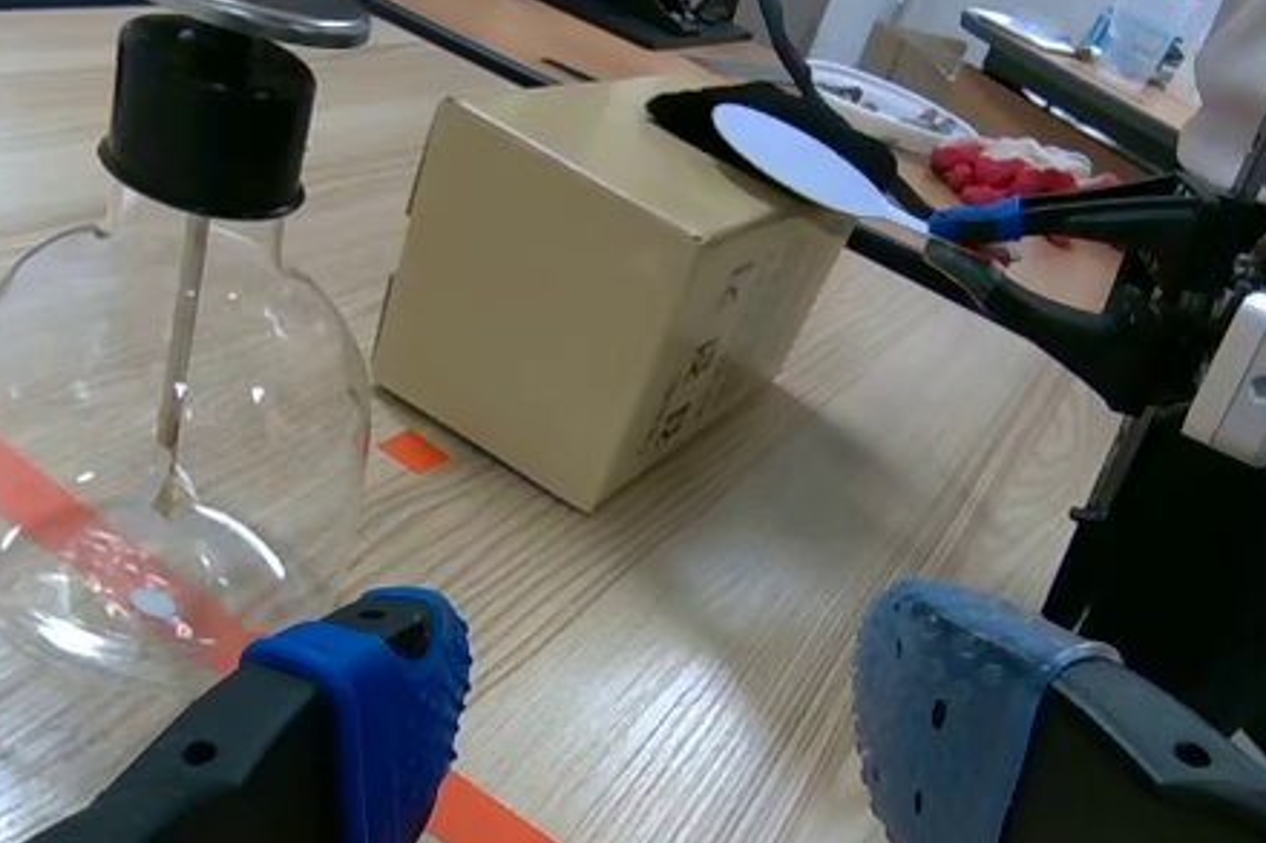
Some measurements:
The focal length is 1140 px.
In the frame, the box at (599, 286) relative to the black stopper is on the right.
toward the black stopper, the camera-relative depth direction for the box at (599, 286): closer
